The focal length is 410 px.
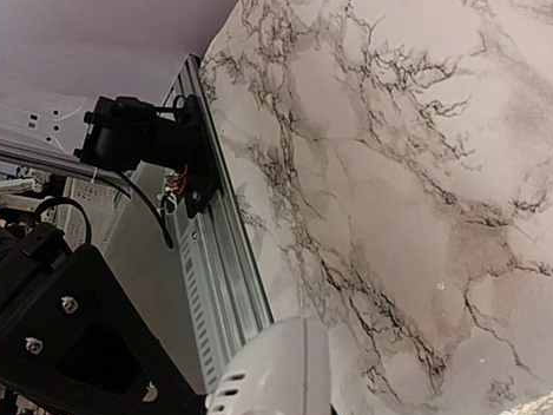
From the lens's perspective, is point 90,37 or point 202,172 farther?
point 90,37

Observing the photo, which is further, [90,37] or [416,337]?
[90,37]

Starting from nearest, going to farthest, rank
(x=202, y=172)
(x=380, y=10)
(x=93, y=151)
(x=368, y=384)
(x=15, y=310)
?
(x=15, y=310) → (x=368, y=384) → (x=380, y=10) → (x=93, y=151) → (x=202, y=172)

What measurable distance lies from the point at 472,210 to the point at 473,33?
0.11 m

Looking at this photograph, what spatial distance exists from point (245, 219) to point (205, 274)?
0.09m

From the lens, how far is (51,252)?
5.97 inches

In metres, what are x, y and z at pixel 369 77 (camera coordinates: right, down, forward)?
(0.072, -0.098, 0.294)

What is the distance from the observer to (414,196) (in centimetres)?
24.3

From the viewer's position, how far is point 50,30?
53.3cm

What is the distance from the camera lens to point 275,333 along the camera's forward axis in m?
0.06

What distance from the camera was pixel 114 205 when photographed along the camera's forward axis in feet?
2.79

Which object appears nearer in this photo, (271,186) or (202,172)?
(271,186)

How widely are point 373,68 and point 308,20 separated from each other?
0.12 m

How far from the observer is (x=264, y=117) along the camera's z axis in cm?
40.6

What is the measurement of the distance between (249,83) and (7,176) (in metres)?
1.14

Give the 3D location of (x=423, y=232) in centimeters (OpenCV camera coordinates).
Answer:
(8.8, 1.5, 23.2)

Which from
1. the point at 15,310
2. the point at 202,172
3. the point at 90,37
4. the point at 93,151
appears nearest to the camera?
the point at 15,310

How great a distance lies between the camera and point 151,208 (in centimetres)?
62.9

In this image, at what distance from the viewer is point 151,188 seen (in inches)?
25.84

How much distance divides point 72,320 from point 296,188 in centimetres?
23.4

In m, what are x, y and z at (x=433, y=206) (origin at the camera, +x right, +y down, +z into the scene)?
(0.093, 0.000, 0.230)

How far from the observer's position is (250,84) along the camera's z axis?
1.472 feet

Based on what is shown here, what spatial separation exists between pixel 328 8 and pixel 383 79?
12.1 cm
